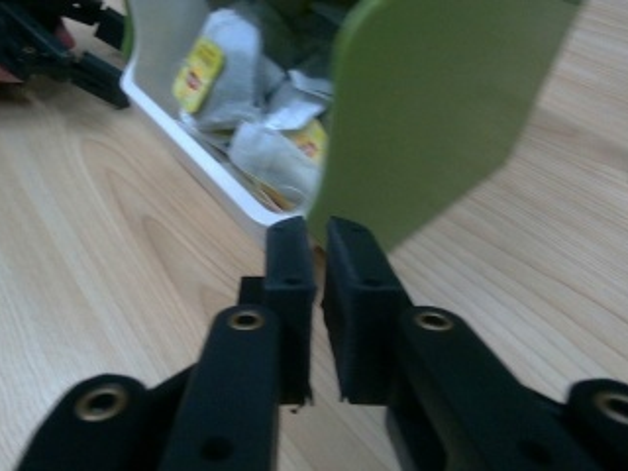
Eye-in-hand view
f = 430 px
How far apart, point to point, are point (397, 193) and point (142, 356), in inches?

5.0

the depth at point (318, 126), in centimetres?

18.0

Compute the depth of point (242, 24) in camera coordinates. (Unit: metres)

0.191

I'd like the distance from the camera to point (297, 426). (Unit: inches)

6.3

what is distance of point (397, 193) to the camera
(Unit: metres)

0.172

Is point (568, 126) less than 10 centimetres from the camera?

no

